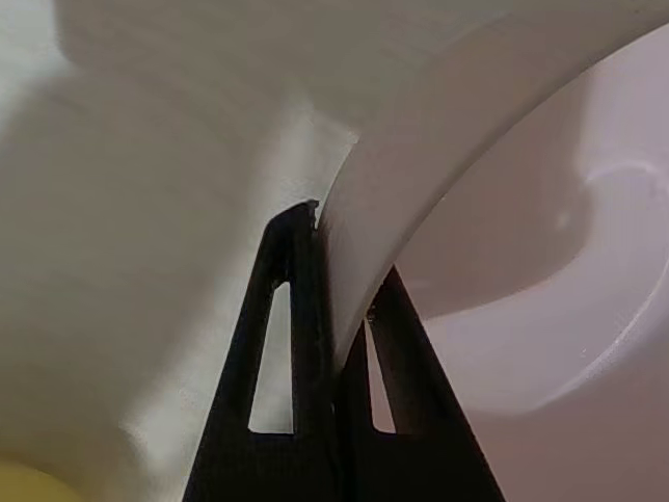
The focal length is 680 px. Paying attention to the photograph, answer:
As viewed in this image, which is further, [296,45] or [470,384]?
[296,45]

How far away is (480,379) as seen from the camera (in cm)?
18.1

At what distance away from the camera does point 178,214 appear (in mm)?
252

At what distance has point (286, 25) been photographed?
0.245m

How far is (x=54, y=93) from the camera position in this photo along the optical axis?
0.708 ft

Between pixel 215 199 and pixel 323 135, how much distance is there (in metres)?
0.049

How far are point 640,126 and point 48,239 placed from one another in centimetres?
18.6

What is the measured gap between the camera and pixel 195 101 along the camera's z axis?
240 mm

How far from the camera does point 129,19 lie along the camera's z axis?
21.9 centimetres

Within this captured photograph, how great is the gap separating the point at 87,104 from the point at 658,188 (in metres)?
0.172

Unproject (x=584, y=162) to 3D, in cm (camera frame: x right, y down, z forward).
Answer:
(5.7, -2.0, 16.5)

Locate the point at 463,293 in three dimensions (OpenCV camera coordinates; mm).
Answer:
(31, 11, 172)

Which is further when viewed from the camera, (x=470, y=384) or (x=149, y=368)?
(x=149, y=368)

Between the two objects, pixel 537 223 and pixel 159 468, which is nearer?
pixel 537 223

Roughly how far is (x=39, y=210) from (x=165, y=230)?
0.154 feet

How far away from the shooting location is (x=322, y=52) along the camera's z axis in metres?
0.256

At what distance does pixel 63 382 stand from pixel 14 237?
0.063 m

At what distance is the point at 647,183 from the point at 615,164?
1.0cm

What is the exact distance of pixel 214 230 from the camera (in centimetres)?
26.1

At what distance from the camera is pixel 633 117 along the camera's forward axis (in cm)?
15.9

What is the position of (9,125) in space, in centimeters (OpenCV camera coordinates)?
(-10.8, -4.2, 21.3)
